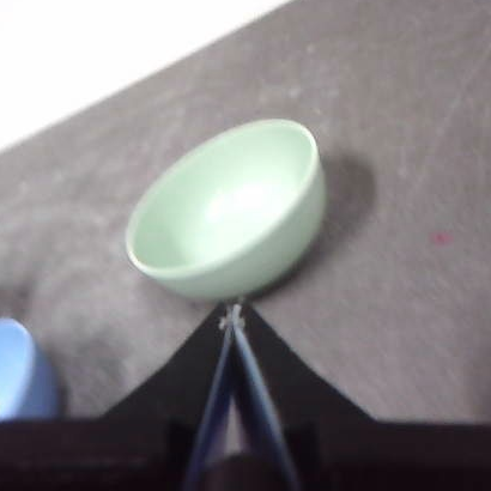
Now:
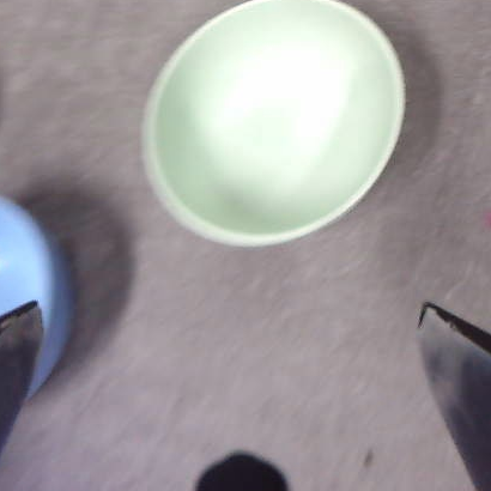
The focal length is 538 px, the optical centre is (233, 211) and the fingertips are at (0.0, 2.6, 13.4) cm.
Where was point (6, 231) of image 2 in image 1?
[6, 353]
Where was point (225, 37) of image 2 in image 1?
[195, 178]
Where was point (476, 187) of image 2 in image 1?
[417, 223]
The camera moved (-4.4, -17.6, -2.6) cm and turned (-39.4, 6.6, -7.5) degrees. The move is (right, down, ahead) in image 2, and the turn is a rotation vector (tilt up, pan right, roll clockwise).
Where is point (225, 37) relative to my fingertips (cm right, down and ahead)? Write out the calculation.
Same point in image 1: (195, 178)
Lens distortion: small
With the camera's turn undone = (195, 178) rotated by (39.4, -6.6, 7.5) degrees = (141, -307)
Shift in y = -307 - 37 = -344 px
Pixels from centre = -307 - 211 = -518 px
Depth = (focal length · move down - pixels from centre · move ahead) / shift = (538 · (-17.6) - (-518) · (-2.6)) / (-344) = (-9468.8 - 1346.8) / (-344) = -10815.6 / (-344) = 31.4 cm
Right of the camera = (x - centre x) · depth / focal length = (225 - 233) · 31.4 / 538 = -0.5 cm
Down from the camera = (y - centre y) · depth / focal length = (37 - 211) · 31.4 / 538 = -10.2 cm
Offset = (right, down, depth) - fingertips = (-0.5, -10.2, 31.4) - (0.0, 2.6, 13.4) = (-0.5, -12.8, 18.0) cm
If I closed now, would that point be between the fingertips? no
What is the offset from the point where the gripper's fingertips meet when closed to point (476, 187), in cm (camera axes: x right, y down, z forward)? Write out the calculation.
Same point in image 1: (417, 223)
Lens distortion: small
With the camera's turn undone = (417, 223) rotated by (39.4, -6.6, 7.5) degrees = (408, -173)
Shift in y = -173 - 187 = -360 px
Pixels from centre = -173 - 211 = -384 px
Depth = (focal length · move down - pixels from centre · move ahead) / shift = (538 · (-17.6) - (-384) · (-2.6)) / (-360) = (-9468.8 - 998.4) / (-360) = -10467.2 / (-360) = 29.1 cm
Right of the camera = (x - centre x) · depth / focal length = (476 - 233) · 29.1 / 538 = 13.1 cm
Down from the camera = (y - centre y) · depth / focal length = (187 - 211) · 29.1 / 538 = -1.3 cm
Offset = (right, down, depth) - fingertips = (13.1, -1.3, 29.1) - (0.0, 2.6, 13.4) = (13.1, -3.9, 15.7) cm
If I closed now, would that point be between the fingertips? no
